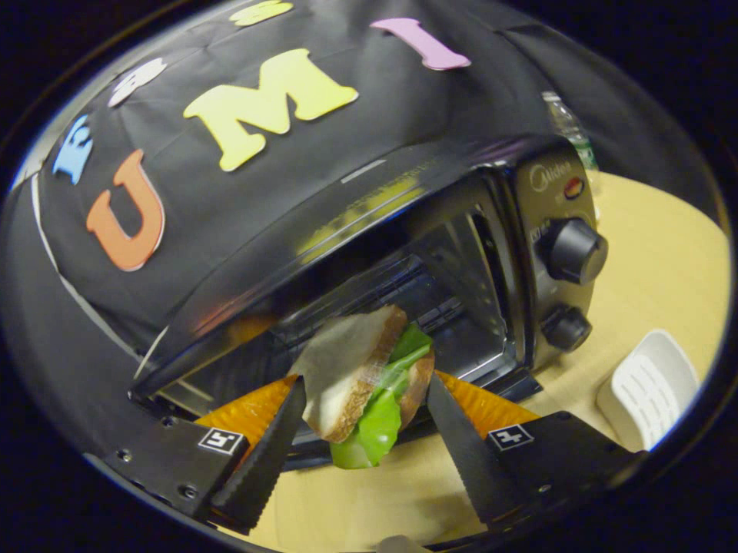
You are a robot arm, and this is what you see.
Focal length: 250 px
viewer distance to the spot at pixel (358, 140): 17.2 in
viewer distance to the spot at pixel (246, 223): 18.4 in
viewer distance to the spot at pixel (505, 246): 3.9 in
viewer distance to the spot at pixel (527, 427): 2.4 in
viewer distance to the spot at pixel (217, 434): 2.3 in
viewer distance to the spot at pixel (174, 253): 17.9 in
